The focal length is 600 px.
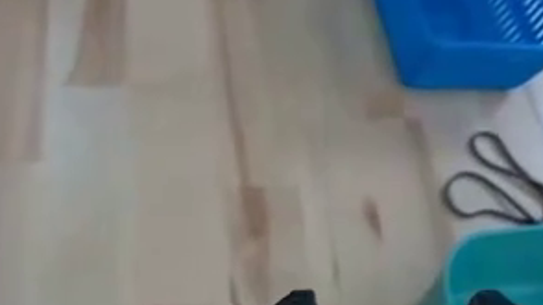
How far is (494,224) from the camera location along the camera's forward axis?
1.134 feet

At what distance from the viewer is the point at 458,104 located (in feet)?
1.290

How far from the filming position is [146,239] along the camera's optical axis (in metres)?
0.303

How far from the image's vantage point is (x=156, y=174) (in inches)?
12.73

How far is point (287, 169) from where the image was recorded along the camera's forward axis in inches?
13.40

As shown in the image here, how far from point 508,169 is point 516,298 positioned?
9.1cm

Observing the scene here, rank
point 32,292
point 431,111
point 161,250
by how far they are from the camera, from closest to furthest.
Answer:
point 32,292 < point 161,250 < point 431,111

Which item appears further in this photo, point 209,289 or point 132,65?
point 132,65

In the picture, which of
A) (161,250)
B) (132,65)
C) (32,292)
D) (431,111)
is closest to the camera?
(32,292)

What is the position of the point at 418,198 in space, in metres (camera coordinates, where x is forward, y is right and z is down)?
(0.346, 0.087, 0.027)

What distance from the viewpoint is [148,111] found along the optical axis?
1.129 ft

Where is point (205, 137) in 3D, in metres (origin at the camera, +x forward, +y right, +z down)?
(0.341, -0.035, -0.007)

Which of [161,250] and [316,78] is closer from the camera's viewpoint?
[161,250]

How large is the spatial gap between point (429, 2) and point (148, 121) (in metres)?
0.225

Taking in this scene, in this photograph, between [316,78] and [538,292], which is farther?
[316,78]

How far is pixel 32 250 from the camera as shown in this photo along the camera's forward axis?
0.290 m

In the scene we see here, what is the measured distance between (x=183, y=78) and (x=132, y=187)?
0.077 metres

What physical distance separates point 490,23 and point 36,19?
0.300 metres

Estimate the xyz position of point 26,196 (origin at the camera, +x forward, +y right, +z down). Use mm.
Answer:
(304, -116, 22)

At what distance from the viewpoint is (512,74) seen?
0.383m

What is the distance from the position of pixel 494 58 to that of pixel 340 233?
0.144 m

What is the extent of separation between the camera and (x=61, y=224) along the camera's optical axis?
299 millimetres

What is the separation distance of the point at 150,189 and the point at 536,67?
0.251 metres
